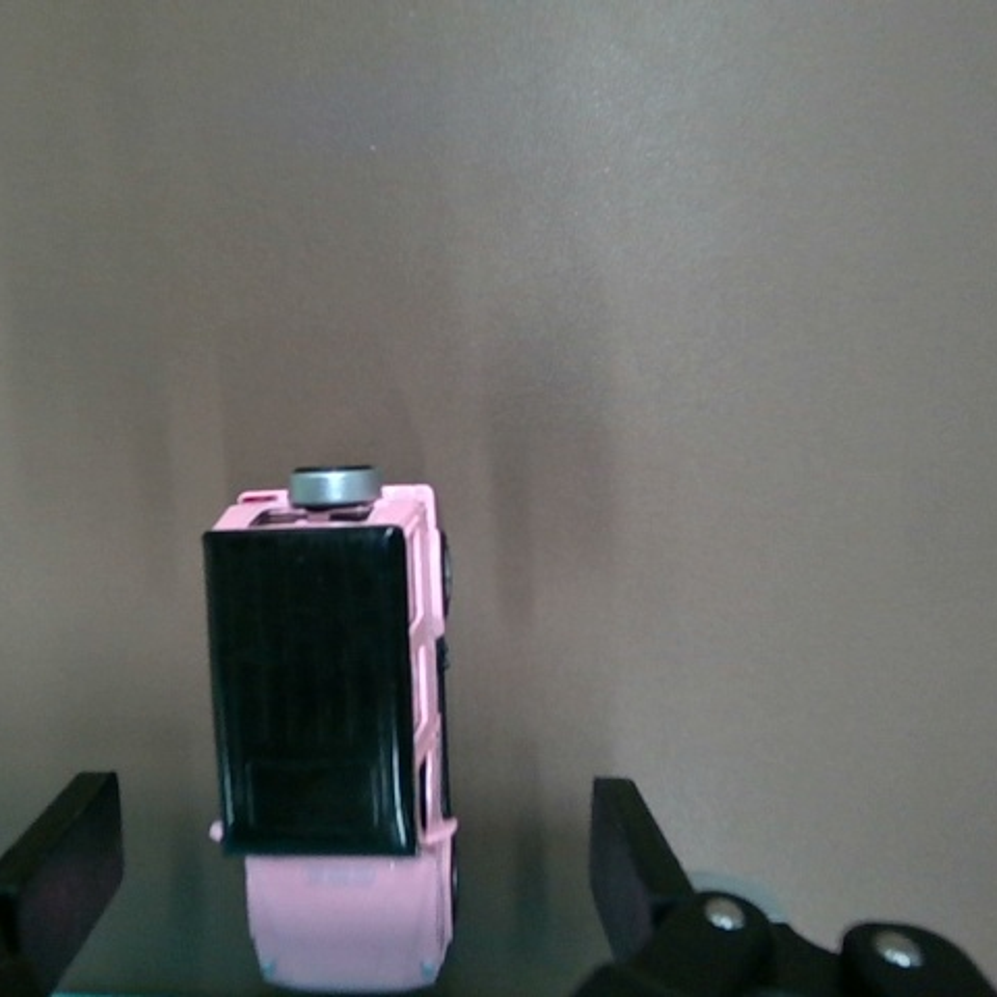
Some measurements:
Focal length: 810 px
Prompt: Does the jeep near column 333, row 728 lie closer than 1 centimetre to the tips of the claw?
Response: No

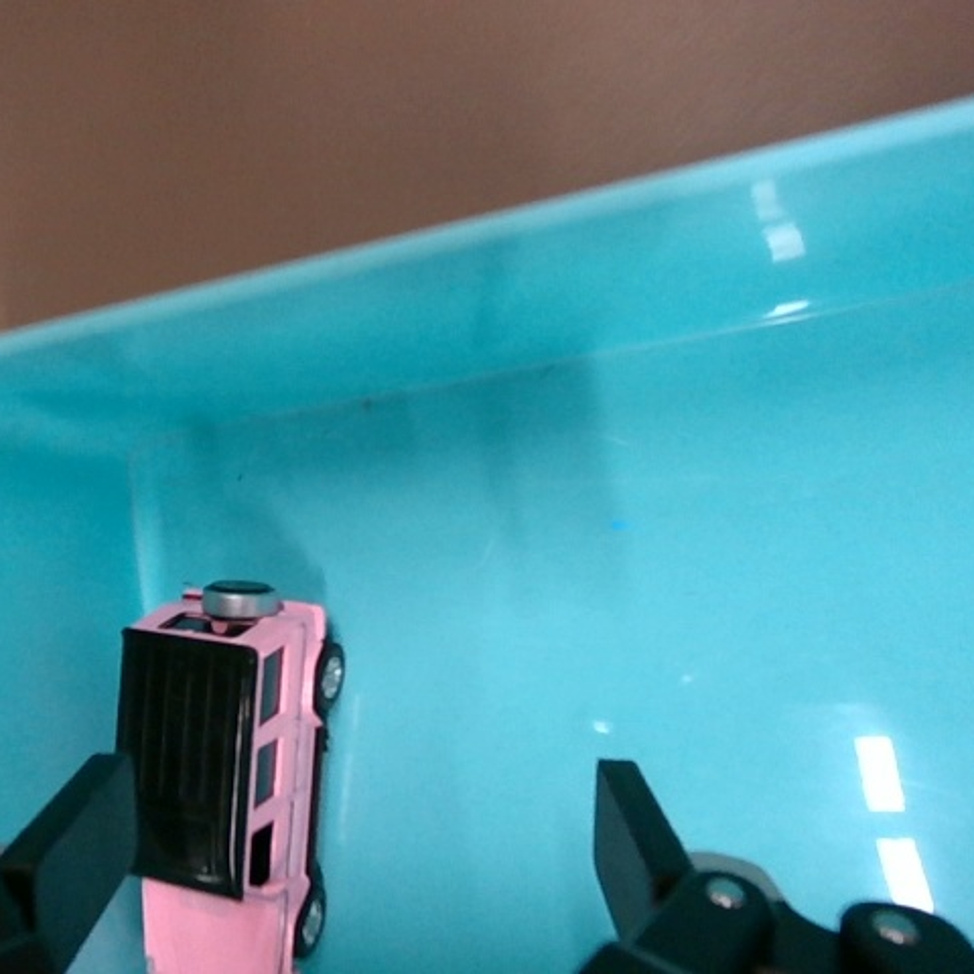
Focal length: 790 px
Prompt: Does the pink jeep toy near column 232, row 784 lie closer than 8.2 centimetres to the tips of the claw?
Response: Yes

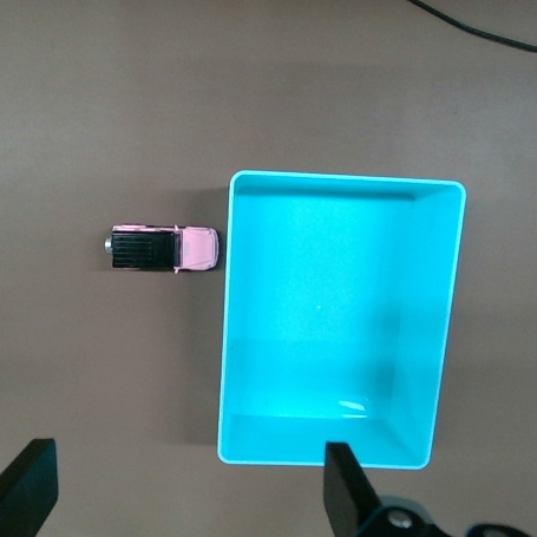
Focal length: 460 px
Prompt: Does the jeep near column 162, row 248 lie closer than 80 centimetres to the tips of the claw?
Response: Yes

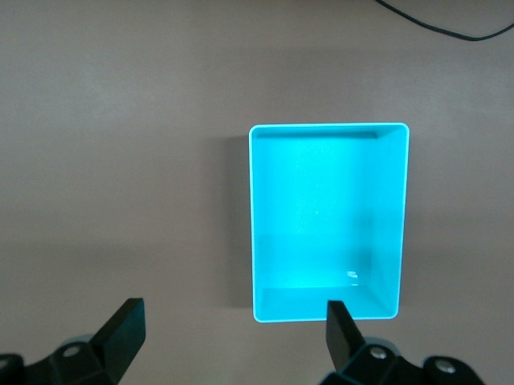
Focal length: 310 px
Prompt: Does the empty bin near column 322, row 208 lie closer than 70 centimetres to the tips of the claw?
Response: Yes

